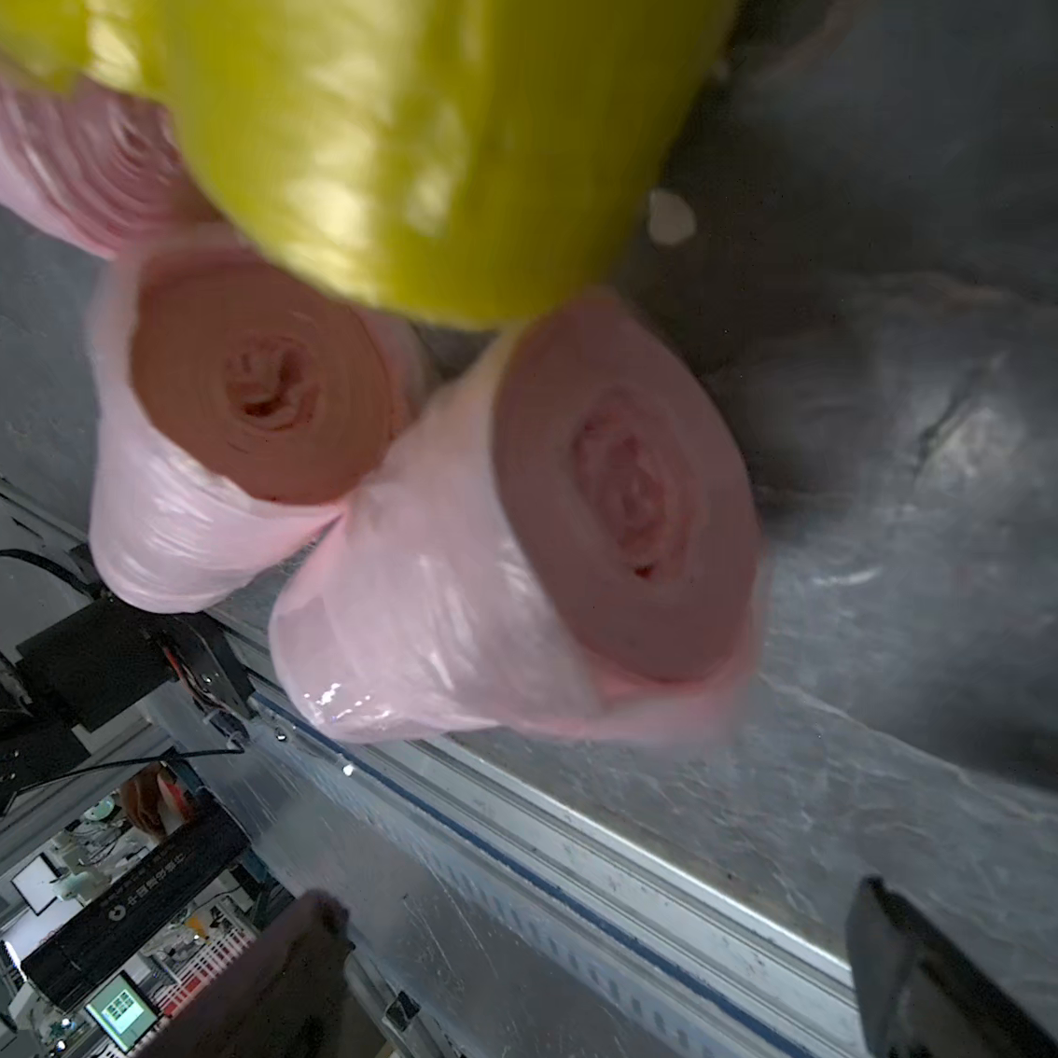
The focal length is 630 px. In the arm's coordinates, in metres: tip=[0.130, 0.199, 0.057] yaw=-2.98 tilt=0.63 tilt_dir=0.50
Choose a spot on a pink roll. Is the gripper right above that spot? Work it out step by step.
Pink roll: at (620, 483)
Going straight down, the gripper lands at: (757, 694)
Error right in the image ≈ -0.015 m
Error up in the image ≈ 0.055 m
Image right, in the arm's axes = (cos(yaw), sin(yaw)) = (cos(-2.98), sin(-2.98)) = (-0.987, -0.161)
Image up, in the arm's axes = (-sin(yaw), cos(yaw)) = (0.161, -0.987)
Move = error right × image right + error up × image up = -0.015 × (-0.987, -0.161) + 0.055 × (0.161, -0.987) = (0.024, -0.052) m
Target = tip + move = (0.130, 0.199) + (0.024, -0.052) = (0.154, 0.147) m
Distance to move = √(0.024² + (-0.052)²) = 0.057 m
Lined up (within 0.02 m)? 0.057 ≥ 0.02, so no
